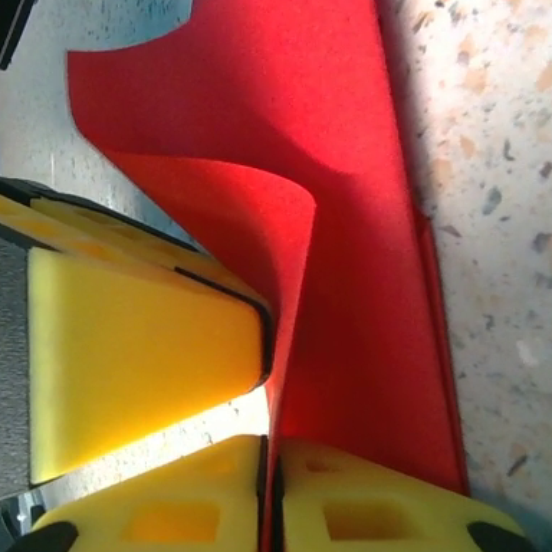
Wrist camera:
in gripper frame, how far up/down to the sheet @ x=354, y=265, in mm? For the arm to point straight at the sheet @ x=354, y=265, its up/down shift in the gripper frame is 33 mm up.
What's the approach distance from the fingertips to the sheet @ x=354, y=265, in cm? The sheet @ x=354, y=265 lies ahead of the gripper tips, along the gripper axis, by 0.7 cm.
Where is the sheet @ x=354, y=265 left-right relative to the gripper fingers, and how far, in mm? With respect to the gripper tips, the lateral displacement of the sheet @ x=354, y=265 is 12 mm to the right.
